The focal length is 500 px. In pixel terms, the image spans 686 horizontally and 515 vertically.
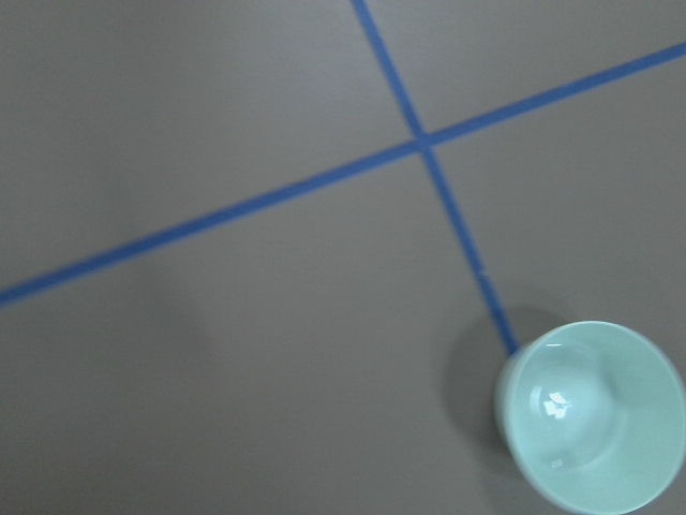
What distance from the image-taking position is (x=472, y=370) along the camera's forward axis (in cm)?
36.7

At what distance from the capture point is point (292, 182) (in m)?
0.38

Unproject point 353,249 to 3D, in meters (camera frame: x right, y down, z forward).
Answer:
(0.008, -0.008, 0.372)

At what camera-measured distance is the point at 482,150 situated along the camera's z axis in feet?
1.27

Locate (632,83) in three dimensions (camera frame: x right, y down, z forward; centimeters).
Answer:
(23.4, -14.2, 40.0)

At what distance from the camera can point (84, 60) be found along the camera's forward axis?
0.38m

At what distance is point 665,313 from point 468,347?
0.16 meters

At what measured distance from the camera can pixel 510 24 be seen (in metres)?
0.40

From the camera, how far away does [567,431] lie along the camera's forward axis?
35.9 centimetres

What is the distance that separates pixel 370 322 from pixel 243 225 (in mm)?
118

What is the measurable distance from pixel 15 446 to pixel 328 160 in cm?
30.1

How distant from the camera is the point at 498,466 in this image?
0.36 m

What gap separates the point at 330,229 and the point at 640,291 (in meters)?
0.24

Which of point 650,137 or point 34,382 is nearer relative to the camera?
point 34,382

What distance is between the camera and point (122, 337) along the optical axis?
0.36 metres

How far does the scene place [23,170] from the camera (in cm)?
36.4

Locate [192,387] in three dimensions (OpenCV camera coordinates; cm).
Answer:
(-10.7, 9.1, 35.5)

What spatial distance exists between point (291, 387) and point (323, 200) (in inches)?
5.51

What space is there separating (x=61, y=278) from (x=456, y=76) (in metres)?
0.33

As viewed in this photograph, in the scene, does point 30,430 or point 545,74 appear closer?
point 30,430

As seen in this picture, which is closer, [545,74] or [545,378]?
[545,378]
